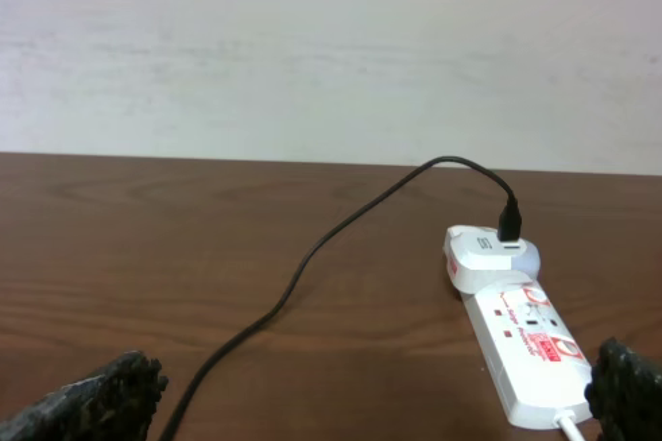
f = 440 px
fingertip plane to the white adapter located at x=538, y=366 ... 0.152 m
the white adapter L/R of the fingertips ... right
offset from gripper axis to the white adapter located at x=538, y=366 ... 0.114 m right, 0.129 m down
